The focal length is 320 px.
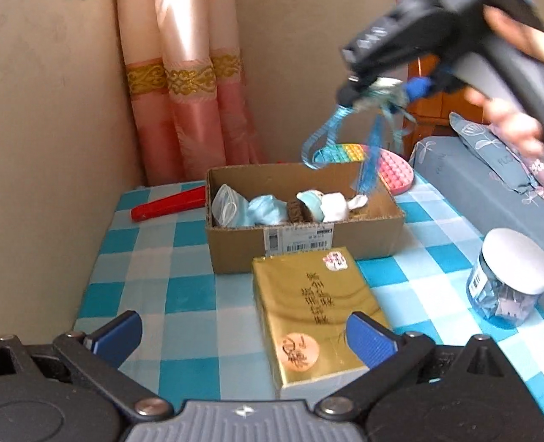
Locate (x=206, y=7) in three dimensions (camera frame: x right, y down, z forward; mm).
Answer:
(-104, -371, 445)

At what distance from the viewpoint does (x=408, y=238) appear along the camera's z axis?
41.1 cm

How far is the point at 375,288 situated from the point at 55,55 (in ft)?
1.528

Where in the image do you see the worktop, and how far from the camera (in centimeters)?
(180, 260), 37.6 centimeters

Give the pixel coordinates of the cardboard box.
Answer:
[303, 247]

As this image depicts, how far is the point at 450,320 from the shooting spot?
11.40 inches

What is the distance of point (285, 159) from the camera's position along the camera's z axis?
1278 millimetres

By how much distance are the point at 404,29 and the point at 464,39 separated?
4.3 cm

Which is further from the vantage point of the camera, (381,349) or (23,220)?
(23,220)

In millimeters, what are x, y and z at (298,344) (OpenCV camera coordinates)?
(20, 87, 210)

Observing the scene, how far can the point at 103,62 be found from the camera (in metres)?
0.436

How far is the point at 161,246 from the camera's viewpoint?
0.400 m

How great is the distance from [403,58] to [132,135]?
1.866ft

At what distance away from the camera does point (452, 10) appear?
0.446ft

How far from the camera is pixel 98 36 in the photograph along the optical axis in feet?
1.319

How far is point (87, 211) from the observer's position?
0.371 m

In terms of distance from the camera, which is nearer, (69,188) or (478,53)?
(478,53)

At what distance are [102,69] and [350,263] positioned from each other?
0.483 meters
